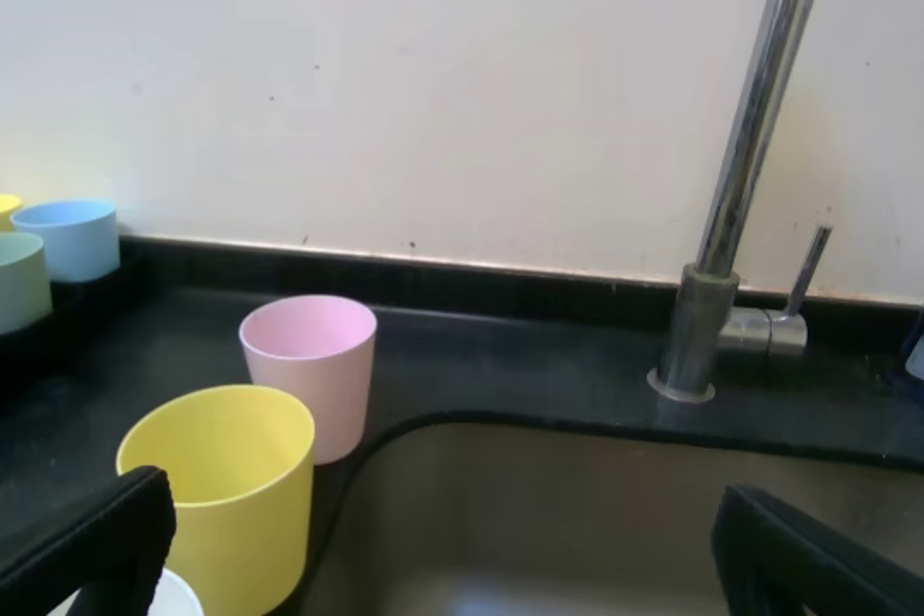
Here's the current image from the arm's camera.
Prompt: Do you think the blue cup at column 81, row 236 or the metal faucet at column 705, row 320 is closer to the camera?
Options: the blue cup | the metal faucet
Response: the metal faucet

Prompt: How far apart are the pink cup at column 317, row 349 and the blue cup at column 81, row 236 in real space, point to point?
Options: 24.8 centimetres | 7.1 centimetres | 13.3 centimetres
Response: 24.8 centimetres

